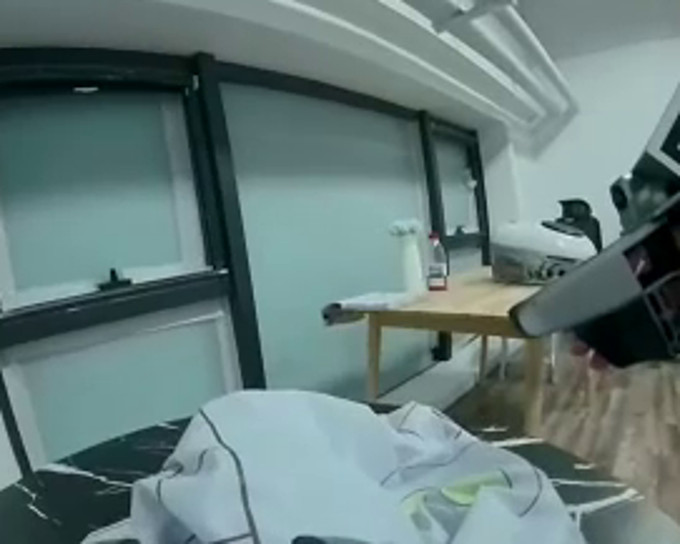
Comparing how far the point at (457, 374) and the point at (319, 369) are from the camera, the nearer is the point at (319, 369).
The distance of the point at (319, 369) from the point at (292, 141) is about 1.1 m.
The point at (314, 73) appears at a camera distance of 1.8 m.
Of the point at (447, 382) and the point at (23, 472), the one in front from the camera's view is the point at (23, 472).
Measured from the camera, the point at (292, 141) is 1.7 m away.
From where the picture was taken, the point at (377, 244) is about 2.2 m away.
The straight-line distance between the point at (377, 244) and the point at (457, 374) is 1.1 m.
